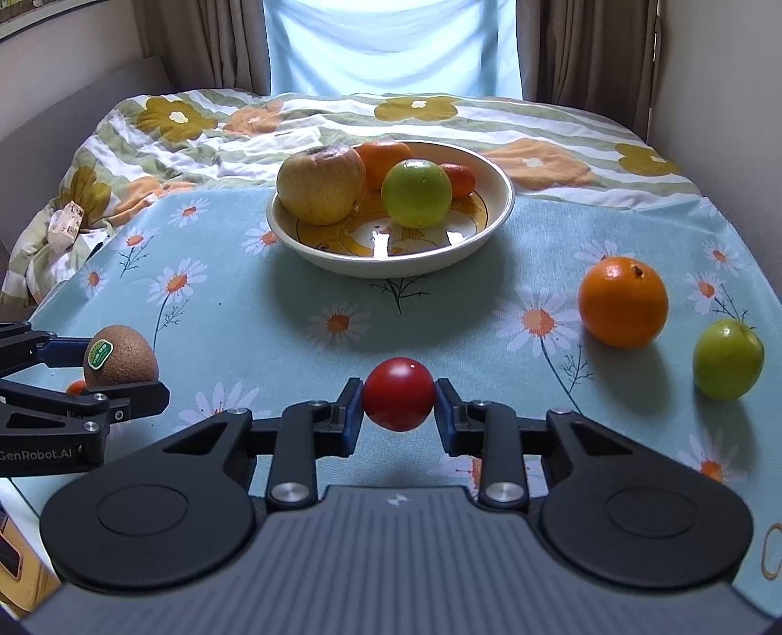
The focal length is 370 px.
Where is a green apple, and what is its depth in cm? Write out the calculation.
Position in the image: (416, 192)
Edges: (380, 193), (451, 193)
Apparent size = 451 - 380 = 71 px
Real size ≈ 5.3 cm
Distance = focal length × real size / apparent size = 370 × 5.3 / 71 = 27.6 cm
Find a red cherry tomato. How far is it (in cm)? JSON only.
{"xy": [397, 397], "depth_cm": 13.8}
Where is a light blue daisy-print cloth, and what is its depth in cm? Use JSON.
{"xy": [243, 323], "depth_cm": 24.0}
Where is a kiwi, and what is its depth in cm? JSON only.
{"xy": [118, 355], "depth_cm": 14.9}
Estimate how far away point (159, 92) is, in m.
1.216
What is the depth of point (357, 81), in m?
1.406
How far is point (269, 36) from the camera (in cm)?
127.9
